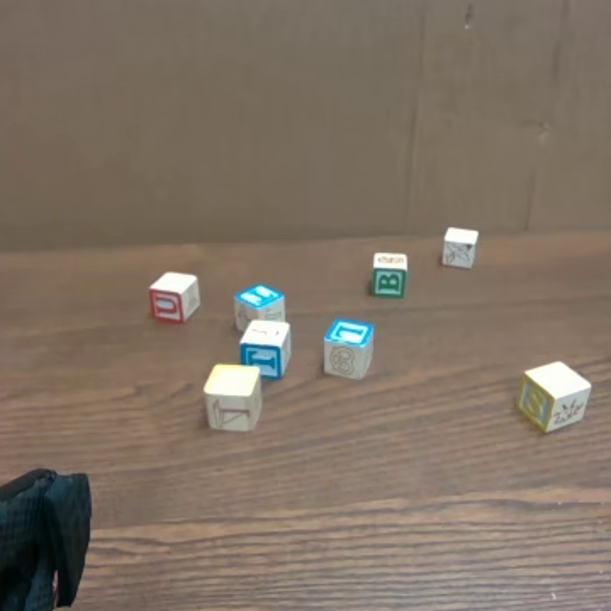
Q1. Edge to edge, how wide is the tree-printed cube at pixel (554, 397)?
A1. about 47 mm

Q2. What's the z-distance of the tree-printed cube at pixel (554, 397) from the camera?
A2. about 339 mm

